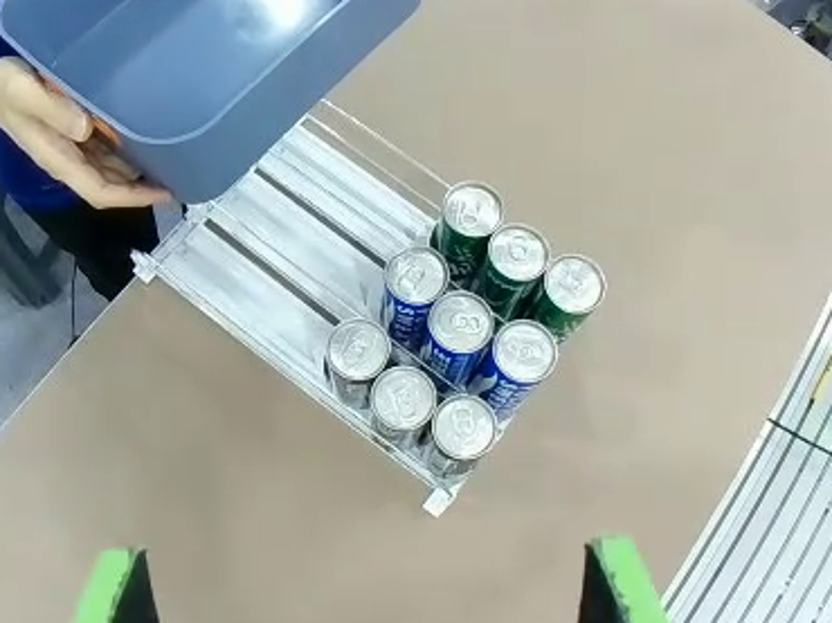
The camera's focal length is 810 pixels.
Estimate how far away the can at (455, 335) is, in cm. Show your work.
Actual size ≈ 4.7 cm
Edge pixels: (428, 321), (481, 350)
Size in pixels = √((481 - 428)² + (350 - 321)²) = 60 px
Depth = focal length · actual size / size in pixels = 810 · 4.7 / 60 = 63.5 cm
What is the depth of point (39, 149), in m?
0.48
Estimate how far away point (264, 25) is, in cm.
58.3
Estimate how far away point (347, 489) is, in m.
0.72
